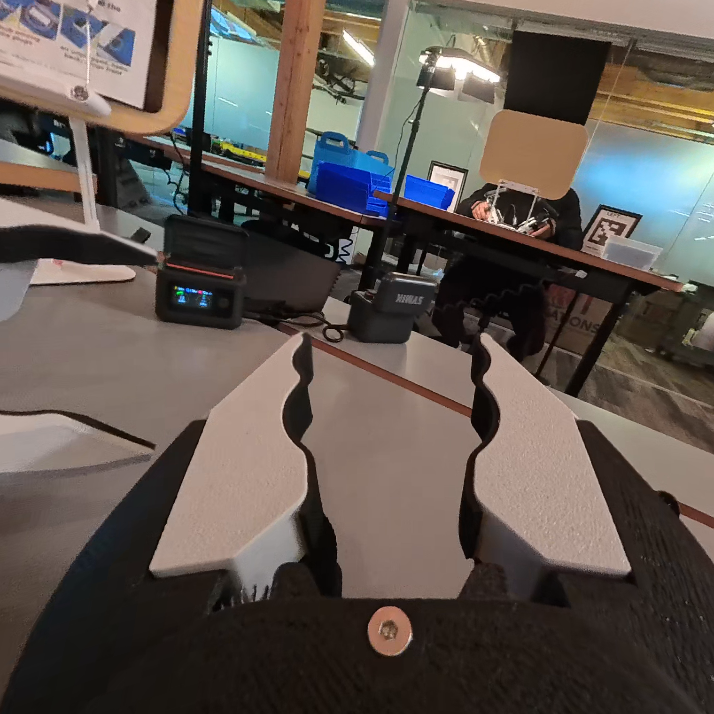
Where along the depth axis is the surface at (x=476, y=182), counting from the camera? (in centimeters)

341.8 cm

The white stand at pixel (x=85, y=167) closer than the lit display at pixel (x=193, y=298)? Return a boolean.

false

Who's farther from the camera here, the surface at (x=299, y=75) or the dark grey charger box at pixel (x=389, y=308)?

the surface at (x=299, y=75)

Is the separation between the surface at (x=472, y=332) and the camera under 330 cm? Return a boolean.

true

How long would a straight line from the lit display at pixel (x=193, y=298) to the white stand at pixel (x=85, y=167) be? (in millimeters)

207 mm

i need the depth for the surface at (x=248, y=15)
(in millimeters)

4333 mm

